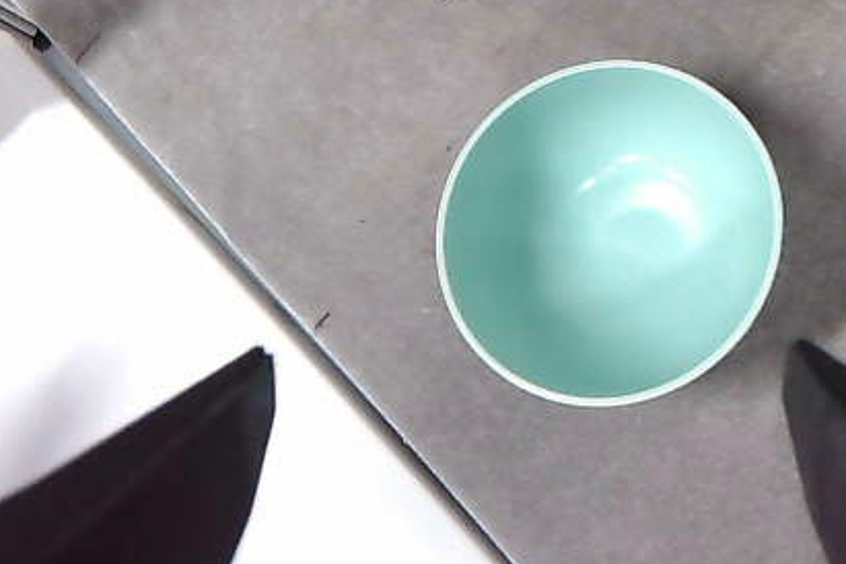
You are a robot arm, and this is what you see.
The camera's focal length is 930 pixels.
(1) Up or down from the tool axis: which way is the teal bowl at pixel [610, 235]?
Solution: Down
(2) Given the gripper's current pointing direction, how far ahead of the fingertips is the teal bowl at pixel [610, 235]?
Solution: About 225 mm
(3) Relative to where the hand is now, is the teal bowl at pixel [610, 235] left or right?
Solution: Right
